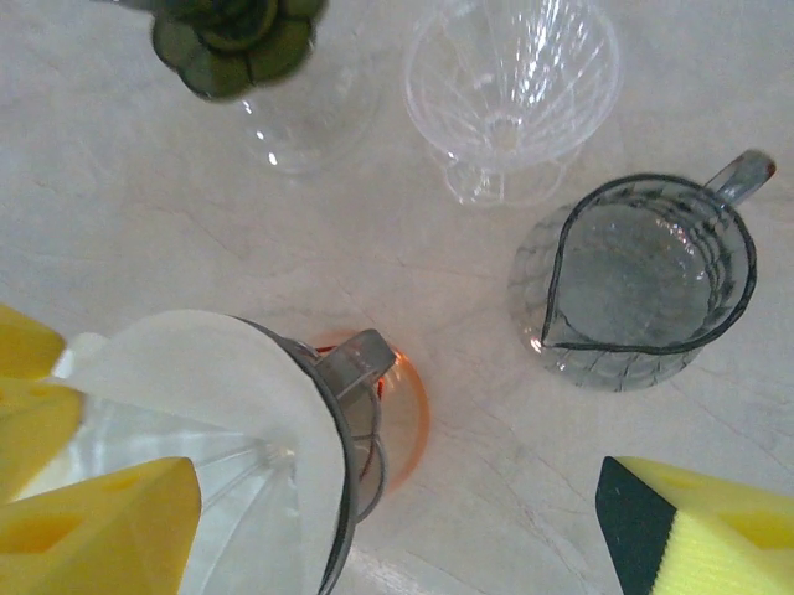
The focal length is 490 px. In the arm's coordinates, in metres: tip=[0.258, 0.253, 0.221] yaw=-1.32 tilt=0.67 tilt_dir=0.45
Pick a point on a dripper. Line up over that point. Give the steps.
Dripper: pixel (354, 362)
Spot straight below the gripper: (453, 424)
Gap right in the image ≈ -0.023 m
Gap up in the image ≈ 0.028 m
Image right, in the arm's axes = (cos(yaw), sin(yaw)) = (cos(-1.32), sin(-1.32)) = (0.248, -0.969)
Image up, in the arm's axes = (-sin(yaw), cos(yaw)) = (0.969, 0.248)
Move = gap right * image right + gap up * image up = -0.023 * (0.248, -0.969) + 0.028 * (0.969, 0.248) = (0.021, 0.029) m
New position = tip + move = (0.258, 0.253) + (0.021, 0.029) = (0.279, 0.282) m
Distance to move = sqrt(0.021^2 + 0.029^2) = 0.036 m
Lined up before the move (within 0.02 m)? 0.036 >= 0.02, so no
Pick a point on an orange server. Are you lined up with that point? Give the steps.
Orange server: pixel (408, 415)
Spot straight below the gripper: (453, 424)
Gap right in the image ≈ -0.027 m
Gap up in the image ≈ 0.005 m
Image right, in the arm's axes = (cos(yaw), sin(yaw)) = (cos(-1.32), sin(-1.32)) = (0.248, -0.969)
Image up, in the arm's axes = (-sin(yaw), cos(yaw)) = (0.969, 0.248)
Move = gap right * image right + gap up * image up = -0.027 * (0.248, -0.969) + 0.005 * (0.969, 0.248) = (-0.002, 0.027) m
New position = tip + move = (0.258, 0.253) + (-0.002, 0.027) = (0.256, 0.280) m
Distance to move = sqrt((-0.002)^2 + 0.027^2) = 0.027 m
Lined up (within 0.02 m)? 0.027 >= 0.02, so no
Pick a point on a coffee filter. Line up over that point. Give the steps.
Coffee filter: pixel (200, 365)
Spot straight below the gripper: (453, 424)
Gap right in the image ≈ -0.066 m
Gap up in the image ≈ 0.026 m
Image right, in the arm's axes = (cos(yaw), sin(yaw)) = (cos(-1.32), sin(-1.32)) = (0.248, -0.969)
Image up, in the arm's axes = (-sin(yaw), cos(yaw)) = (0.969, 0.248)
Move = gap right * image right + gap up * image up = -0.066 * (0.248, -0.969) + 0.026 * (0.969, 0.248) = (0.009, 0.070) m
New position = tip + move = (0.258, 0.253) + (0.009, 0.070) = (0.267, 0.323) m
Distance to move = sqrt(0.009^2 + 0.070^2) = 0.071 m
Lined up before the move (within 0.02 m)? 0.071 >= 0.02, so no
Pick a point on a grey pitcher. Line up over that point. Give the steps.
Grey pitcher: pixel (645, 279)
Spot straight below the gripper: (453, 424)
Gap right in the image ≈ 0.115 m
Gap up in the image ≈ 0.082 m
Image right, in the arm's axes = (cos(yaw), sin(yaw)) = (cos(-1.32), sin(-1.32)) = (0.248, -0.969)
Image up, in the arm's axes = (-sin(yaw), cos(yaw)) = (0.969, 0.248)
Move = gap right * image right + gap up * image up = 0.115 * (0.248, -0.969) + 0.082 * (0.969, 0.248) = (0.108, -0.091) m
New position = tip + move = (0.258, 0.253) + (0.108, -0.091) = (0.366, 0.162) m
Distance to move = sqrt(0.108^2 + (-0.091)^2) = 0.141 m
Lined up before the move (within 0.02 m)? 0.141 >= 0.02, so no
